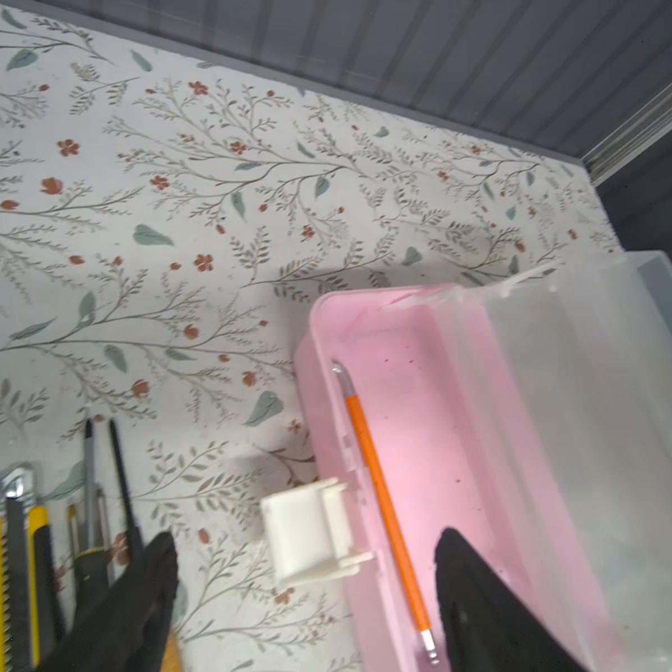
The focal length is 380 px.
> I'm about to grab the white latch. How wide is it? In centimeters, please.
Just about 4.8 centimetres.
